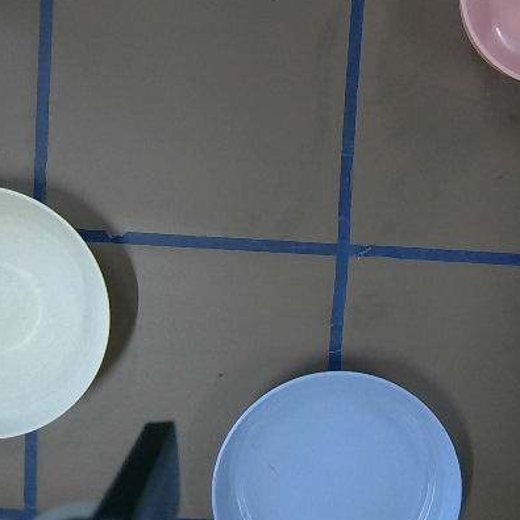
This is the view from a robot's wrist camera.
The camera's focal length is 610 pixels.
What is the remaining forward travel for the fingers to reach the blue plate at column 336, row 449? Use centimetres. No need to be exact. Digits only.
33
